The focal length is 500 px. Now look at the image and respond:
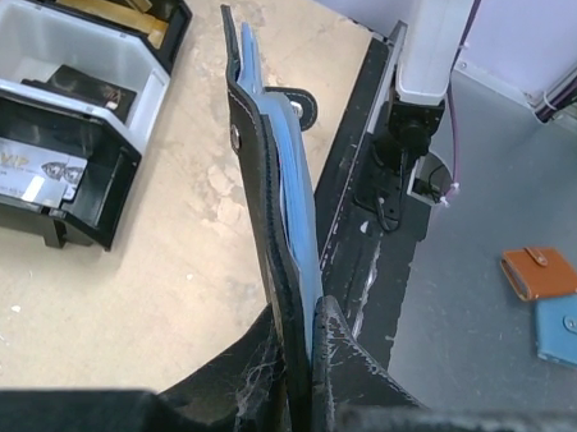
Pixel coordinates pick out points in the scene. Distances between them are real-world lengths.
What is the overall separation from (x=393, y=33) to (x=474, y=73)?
6.26 inches

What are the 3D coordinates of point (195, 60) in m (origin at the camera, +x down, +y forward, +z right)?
(-0.213, 0.698, -0.126)

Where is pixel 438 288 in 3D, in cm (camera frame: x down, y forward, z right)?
(9.4, 63.2, 19.5)

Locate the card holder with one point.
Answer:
[253, 157]

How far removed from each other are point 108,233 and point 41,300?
9.0 centimetres

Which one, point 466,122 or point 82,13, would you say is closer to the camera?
point 82,13

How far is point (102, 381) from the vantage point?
0.485 meters

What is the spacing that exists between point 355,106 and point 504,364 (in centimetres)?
42.0

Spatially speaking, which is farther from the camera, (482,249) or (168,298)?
(482,249)

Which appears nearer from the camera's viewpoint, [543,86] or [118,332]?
[118,332]

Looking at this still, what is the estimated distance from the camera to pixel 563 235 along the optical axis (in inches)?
29.17

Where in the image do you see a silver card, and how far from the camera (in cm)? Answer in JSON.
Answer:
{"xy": [27, 166], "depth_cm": 55.2}

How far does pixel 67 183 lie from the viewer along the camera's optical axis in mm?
556

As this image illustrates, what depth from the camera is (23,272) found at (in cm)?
51.2

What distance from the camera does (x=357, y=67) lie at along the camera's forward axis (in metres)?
0.791

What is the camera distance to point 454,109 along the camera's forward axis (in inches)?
31.59

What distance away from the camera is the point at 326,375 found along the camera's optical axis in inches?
3.44

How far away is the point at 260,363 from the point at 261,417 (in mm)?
25

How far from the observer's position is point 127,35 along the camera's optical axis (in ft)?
1.910
